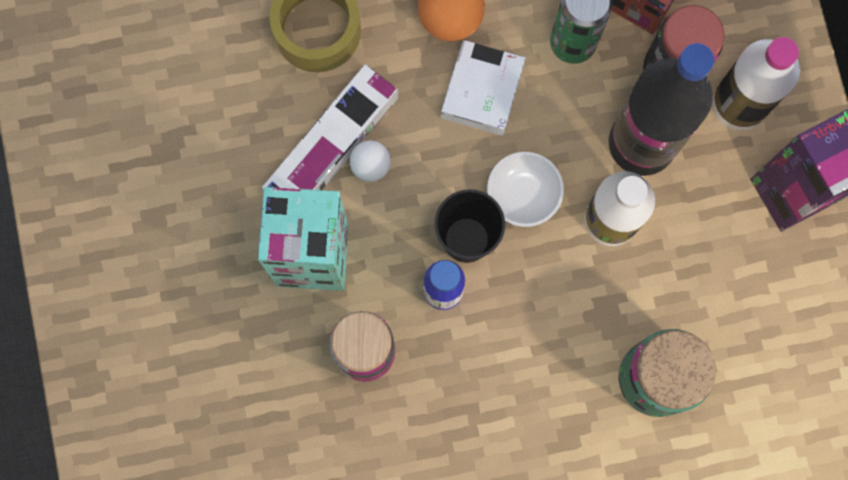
| the point at 23,376 depth (from camera) | 2.1m |
| measured distance the box @ 482,87 to the point at 784,139 | 0.3m |
| camera range to the point at 756,445 | 1.5m |
| spatial distance the bowl @ 526,188 to the point at 641,183 | 0.2m |
| the bowl @ 526,188 z-depth | 1.5m |
